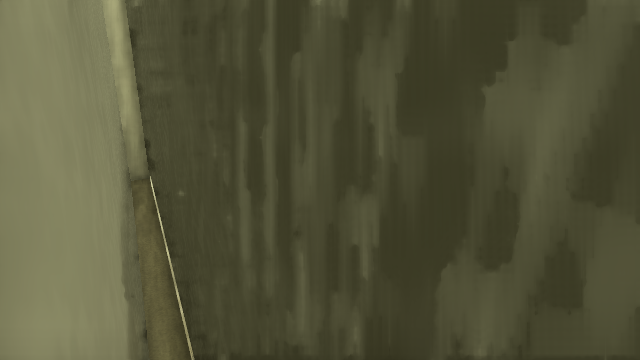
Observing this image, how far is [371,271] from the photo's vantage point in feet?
0.37

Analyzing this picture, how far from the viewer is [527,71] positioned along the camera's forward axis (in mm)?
60

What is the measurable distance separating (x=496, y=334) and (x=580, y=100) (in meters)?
0.05

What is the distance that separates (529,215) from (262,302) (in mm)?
201

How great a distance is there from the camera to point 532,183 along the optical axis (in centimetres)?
6.2

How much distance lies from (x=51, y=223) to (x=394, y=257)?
0.508 feet

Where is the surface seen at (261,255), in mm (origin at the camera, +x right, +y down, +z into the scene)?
(-38, 48, 219)

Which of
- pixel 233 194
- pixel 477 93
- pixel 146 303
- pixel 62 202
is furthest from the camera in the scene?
pixel 146 303

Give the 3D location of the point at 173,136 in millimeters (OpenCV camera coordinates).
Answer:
(-249, -74, 581)

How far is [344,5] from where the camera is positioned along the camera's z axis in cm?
10.5

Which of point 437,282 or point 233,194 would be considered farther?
point 233,194

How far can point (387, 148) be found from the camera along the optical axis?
0.10 m

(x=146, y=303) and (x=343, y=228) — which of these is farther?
(x=146, y=303)

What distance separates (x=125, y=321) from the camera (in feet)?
1.40

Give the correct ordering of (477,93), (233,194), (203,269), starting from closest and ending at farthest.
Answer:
(477,93), (233,194), (203,269)

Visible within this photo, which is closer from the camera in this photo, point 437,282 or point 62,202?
point 437,282

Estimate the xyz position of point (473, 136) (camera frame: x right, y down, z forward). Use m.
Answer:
(0.032, -0.009, 0.072)

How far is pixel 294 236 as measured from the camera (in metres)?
0.17

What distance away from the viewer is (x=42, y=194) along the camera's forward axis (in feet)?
0.49

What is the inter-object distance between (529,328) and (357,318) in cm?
6.7

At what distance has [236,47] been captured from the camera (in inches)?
8.12

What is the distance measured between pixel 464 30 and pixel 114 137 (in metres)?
0.96
